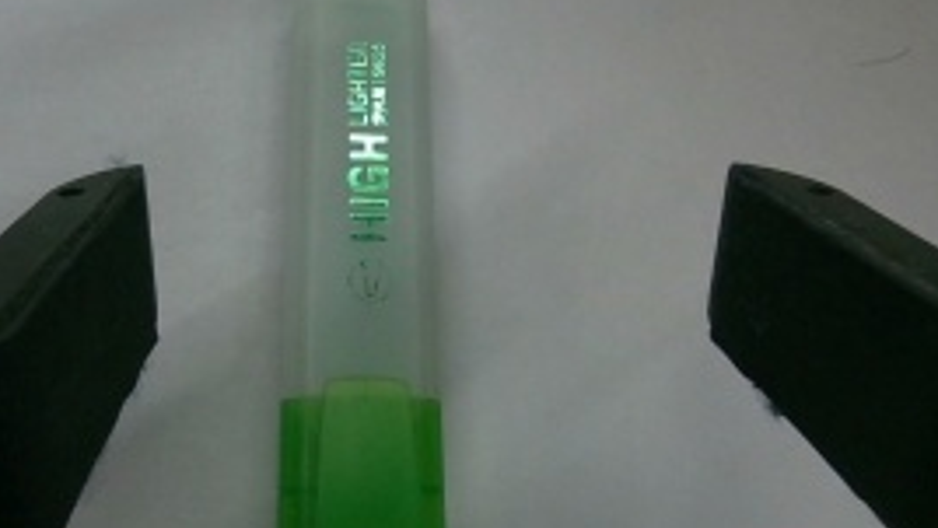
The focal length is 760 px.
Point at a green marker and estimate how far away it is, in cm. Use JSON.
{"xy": [362, 512], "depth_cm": 10.4}
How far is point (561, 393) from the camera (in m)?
0.128
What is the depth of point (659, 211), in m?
0.145
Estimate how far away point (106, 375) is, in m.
0.081
